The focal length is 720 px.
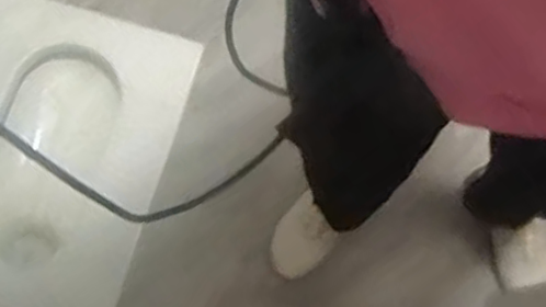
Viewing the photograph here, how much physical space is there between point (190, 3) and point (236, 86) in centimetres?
18.4

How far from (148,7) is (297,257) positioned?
0.540 metres

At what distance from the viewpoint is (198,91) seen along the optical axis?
4.339ft

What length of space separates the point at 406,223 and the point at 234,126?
341 millimetres

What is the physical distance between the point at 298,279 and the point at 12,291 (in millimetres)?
514

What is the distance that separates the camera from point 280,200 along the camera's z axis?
1.250 m

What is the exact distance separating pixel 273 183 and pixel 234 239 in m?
0.117

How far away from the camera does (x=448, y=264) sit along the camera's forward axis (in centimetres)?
126.3

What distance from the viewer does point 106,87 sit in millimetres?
1348

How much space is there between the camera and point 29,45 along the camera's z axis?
51.90 inches

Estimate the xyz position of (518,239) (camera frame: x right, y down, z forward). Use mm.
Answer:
(401, 143, 1259)

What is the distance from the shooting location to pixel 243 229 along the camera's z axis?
1.240m

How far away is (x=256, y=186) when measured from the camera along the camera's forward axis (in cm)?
124.4

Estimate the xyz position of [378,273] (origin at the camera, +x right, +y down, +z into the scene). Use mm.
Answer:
(177, 205, 1264)

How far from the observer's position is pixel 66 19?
133.4cm

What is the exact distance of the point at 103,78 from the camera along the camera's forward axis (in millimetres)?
1348

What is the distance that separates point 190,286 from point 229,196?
6.55 inches

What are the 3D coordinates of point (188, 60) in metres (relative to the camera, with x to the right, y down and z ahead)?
(-0.159, -0.173, 1.345)
